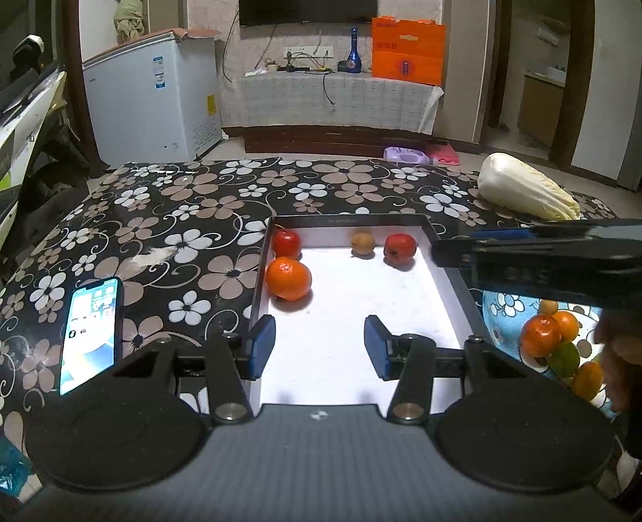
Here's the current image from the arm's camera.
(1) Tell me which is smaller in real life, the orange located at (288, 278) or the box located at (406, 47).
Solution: the orange
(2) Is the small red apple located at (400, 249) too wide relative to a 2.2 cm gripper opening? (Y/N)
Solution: Y
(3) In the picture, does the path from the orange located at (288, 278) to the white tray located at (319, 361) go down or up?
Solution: down
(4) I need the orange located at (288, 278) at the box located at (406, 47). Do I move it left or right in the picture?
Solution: right
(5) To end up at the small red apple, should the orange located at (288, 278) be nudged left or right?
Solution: right
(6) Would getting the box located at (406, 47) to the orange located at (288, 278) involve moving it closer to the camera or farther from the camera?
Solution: closer
